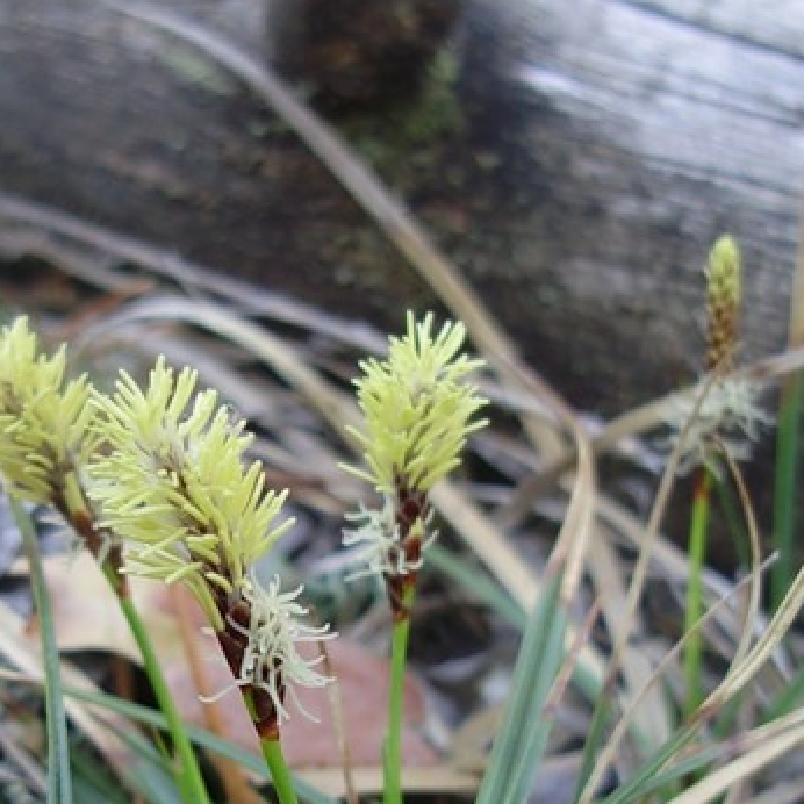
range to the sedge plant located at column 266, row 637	23.7 cm
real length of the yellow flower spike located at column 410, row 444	3.8 cm
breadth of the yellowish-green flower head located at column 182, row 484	1.9 cm
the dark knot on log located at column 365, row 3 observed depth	39.4 cm
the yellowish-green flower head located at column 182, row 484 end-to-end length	2.8 cm
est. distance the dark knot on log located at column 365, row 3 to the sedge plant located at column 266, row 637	20.1 cm
